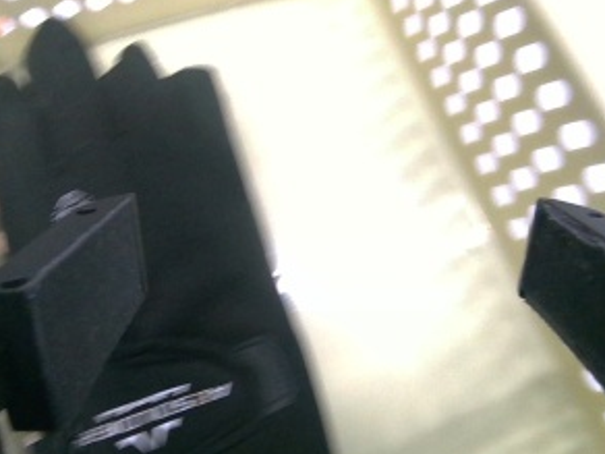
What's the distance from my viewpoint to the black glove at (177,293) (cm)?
It's about 15.6 cm away.
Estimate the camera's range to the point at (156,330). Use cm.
About 15.1 cm.
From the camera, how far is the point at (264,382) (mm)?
Somewhere near 152 mm.
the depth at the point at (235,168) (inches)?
Its depth is about 7.0 in.
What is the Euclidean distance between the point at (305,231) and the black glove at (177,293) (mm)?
Somewhere around 62 mm.
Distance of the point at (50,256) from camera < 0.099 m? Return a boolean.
True
